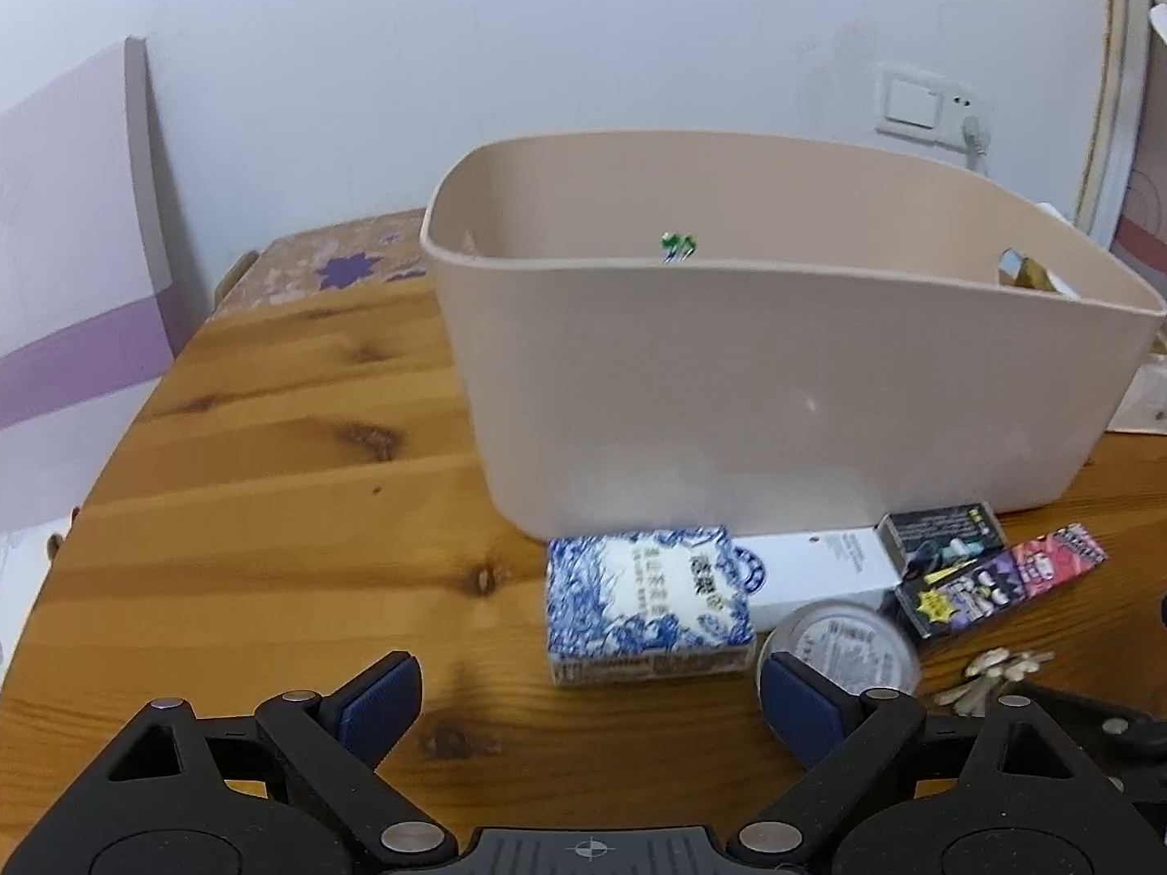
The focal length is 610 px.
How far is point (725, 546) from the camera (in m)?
0.203
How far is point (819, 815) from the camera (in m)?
0.065
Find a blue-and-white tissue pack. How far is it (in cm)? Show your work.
Pixel: (645, 605)
Endpoints: (546, 613), (746, 596)
Apparent size = sqrt((746 - 546)^2 + (613 - 596)^2) = 201 px
Actual size: about 6.3 cm
Distance from the camera = focal length * actual size / apparent size = 610 * 6.3 / 201 = 19.1 cm
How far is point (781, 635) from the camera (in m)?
0.179
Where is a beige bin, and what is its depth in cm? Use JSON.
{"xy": [840, 362], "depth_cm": 15.6}
